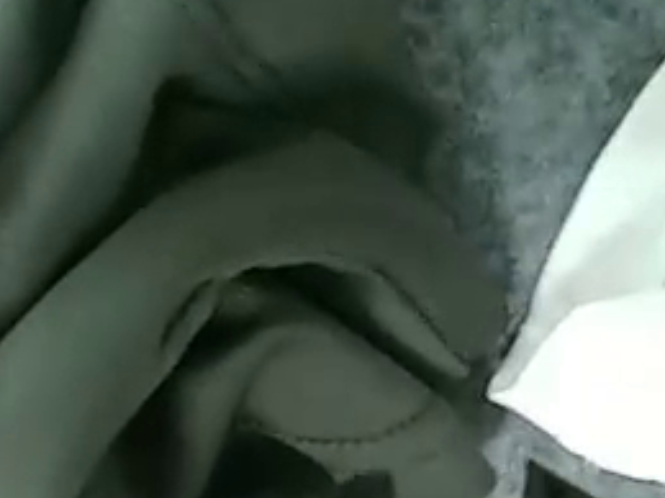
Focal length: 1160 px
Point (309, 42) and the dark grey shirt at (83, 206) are 34 millimeters apart.
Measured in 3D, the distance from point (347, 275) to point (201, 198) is 22 millimeters.
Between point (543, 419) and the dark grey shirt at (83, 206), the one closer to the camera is the dark grey shirt at (83, 206).
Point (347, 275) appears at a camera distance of 147 millimeters.
